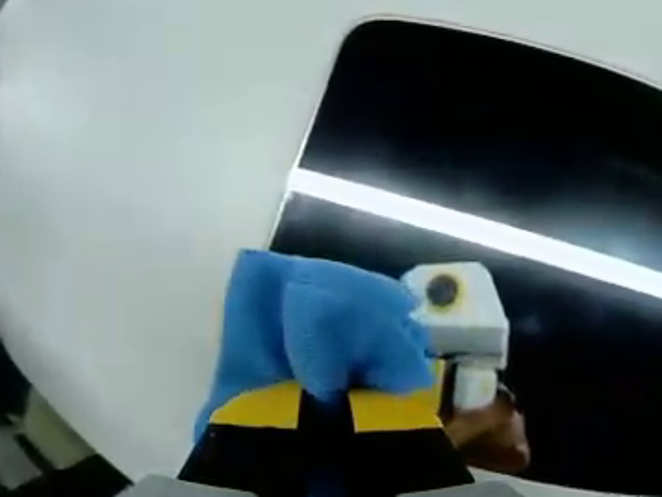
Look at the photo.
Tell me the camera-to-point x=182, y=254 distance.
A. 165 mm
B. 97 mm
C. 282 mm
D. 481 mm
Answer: A.
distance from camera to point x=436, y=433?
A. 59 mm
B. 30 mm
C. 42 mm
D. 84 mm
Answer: D.
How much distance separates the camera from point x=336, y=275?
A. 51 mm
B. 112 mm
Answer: B.
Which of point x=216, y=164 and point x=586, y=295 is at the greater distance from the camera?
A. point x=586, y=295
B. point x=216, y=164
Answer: B.
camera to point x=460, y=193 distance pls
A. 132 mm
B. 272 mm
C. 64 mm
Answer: A.
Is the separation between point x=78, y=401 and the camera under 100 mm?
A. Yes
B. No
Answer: B.
